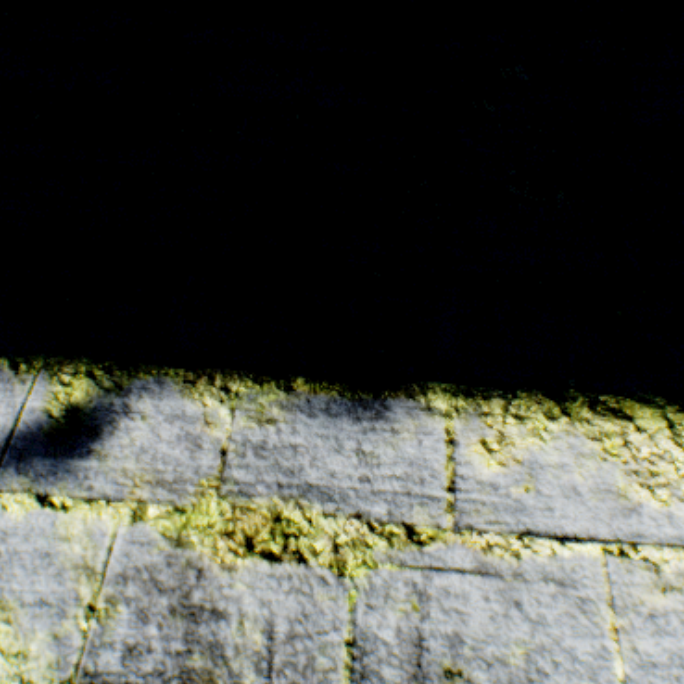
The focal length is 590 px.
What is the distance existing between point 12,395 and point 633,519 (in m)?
1.63

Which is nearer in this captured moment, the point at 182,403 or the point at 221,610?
the point at 221,610

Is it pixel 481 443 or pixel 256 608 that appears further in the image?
pixel 481 443

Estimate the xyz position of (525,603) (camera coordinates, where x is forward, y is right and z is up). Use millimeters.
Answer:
(1371, 409, -576)

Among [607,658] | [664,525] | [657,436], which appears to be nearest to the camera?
[607,658]

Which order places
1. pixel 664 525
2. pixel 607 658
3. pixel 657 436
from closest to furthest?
pixel 607 658
pixel 664 525
pixel 657 436

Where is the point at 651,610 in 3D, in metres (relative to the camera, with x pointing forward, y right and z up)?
(1.36, 0.68, -0.59)

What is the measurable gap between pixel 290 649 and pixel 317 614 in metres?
0.09

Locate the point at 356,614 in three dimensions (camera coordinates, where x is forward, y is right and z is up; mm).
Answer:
(1365, 33, -596)

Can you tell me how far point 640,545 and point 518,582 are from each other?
1.01 ft

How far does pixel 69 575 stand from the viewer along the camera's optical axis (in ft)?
4.64

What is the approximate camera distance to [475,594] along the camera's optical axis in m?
1.38

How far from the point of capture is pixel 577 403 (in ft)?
5.26

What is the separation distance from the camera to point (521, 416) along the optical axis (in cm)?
159

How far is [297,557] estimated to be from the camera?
4.68 ft

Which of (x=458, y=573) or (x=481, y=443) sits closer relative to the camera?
(x=458, y=573)

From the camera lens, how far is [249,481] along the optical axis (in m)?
1.51

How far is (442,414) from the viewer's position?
159 centimetres

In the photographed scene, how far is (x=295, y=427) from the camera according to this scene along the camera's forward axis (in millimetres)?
1582

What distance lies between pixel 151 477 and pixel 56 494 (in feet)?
0.75

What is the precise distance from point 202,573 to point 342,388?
561mm

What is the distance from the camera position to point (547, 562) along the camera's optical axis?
4.63 ft

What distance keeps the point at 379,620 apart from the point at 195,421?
659 mm
